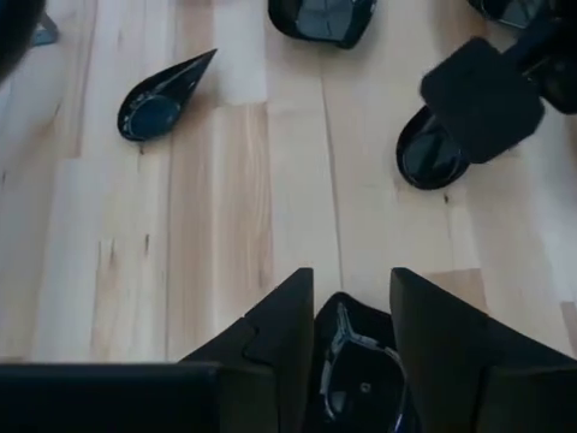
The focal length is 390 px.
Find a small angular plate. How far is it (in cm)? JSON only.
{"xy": [156, 100], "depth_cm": 30.0}
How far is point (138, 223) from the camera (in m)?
0.288
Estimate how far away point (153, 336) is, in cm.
26.2
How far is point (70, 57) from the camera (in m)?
0.341
